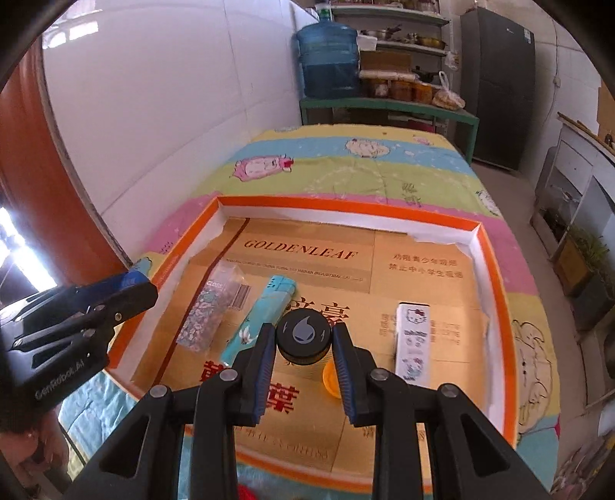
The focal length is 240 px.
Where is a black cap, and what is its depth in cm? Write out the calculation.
Position in the image: (302, 332)
Endpoints: (301, 308), (306, 364)
Size in the image = sqrt((306 - 301)^2 + (364 - 308)^2) = 56 px
True size: about 3.0 cm
Depth = focal length * true size / size in the image = 240 * 3.0 / 56 = 12.9 cm
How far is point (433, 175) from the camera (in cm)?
32.0
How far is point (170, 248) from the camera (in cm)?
26.2
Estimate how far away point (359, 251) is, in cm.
22.0
